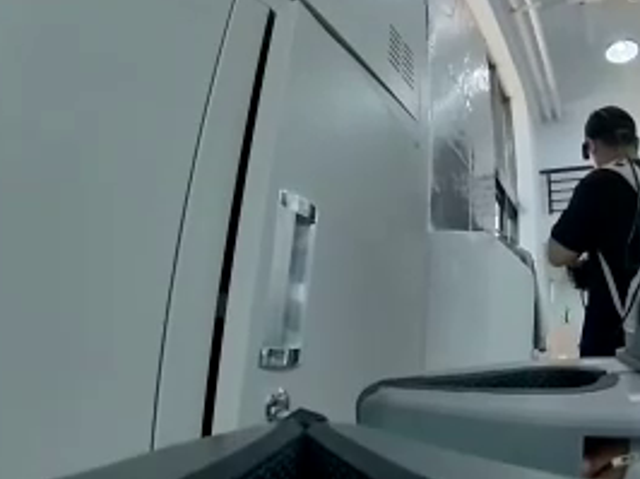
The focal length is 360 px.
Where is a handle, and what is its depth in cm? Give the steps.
Position in the image: (280, 352)
Edges: (279, 368), (298, 196)
Size in pixels = sqrt((298 - 279)^2 + (368 - 196)^2) = 173 px
Physical size: about 12.2 cm
Distance from the camera = focal length * physical size / size in pixels = 360 * 12.2 / 173 = 25.4 cm
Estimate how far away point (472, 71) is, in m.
0.80
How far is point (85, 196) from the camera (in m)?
0.15
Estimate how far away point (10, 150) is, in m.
0.12
